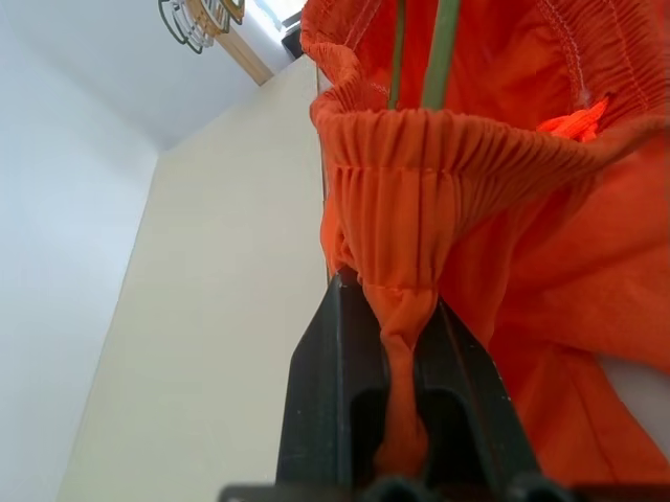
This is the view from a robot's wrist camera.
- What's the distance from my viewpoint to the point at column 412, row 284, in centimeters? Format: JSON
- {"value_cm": 6.4}
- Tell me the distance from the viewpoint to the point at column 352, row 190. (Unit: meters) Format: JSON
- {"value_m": 0.063}
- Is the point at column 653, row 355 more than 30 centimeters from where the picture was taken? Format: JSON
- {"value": false}
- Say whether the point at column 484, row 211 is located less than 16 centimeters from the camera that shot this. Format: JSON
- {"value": true}
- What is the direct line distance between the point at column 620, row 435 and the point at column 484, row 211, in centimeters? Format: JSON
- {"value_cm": 19.0}
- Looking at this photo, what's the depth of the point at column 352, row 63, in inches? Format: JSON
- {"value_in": 3.5}
